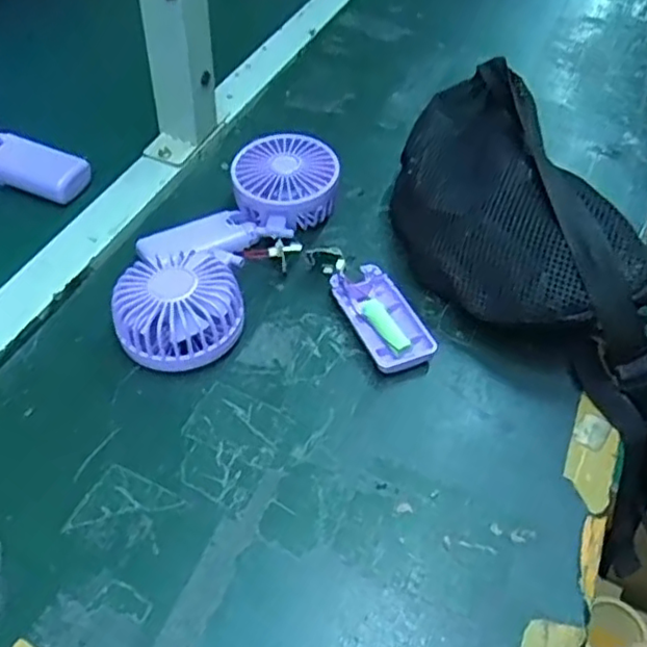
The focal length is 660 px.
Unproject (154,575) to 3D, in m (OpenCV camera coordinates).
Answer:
(-0.093, 0.138, 0.361)

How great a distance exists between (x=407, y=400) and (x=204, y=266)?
169 mm

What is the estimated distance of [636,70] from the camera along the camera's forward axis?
2.514 ft

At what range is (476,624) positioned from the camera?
1.148 ft

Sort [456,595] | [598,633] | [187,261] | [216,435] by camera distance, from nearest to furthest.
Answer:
[456,595] < [216,435] < [187,261] < [598,633]

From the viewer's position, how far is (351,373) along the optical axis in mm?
457

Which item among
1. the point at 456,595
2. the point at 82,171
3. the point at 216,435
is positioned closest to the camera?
the point at 456,595

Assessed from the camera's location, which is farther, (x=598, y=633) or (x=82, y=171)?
(x=598, y=633)

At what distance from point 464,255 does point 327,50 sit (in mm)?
418

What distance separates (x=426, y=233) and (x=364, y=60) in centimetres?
35.2

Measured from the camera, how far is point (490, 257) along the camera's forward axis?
463mm

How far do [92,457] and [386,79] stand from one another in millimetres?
527

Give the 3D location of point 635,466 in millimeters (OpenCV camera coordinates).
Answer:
(220, 101, 466)

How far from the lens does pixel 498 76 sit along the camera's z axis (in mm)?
576

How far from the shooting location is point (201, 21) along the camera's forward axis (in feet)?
1.809

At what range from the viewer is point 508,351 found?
0.463 meters

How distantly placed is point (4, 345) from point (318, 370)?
219mm

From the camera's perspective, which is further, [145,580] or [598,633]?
[598,633]

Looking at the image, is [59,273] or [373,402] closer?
[373,402]

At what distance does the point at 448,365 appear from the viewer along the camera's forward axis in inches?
18.55

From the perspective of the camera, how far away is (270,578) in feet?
1.186

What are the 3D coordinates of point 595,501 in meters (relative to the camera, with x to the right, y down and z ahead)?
(0.163, 0.107, 0.395)

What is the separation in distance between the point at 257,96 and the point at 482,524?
0.489 m
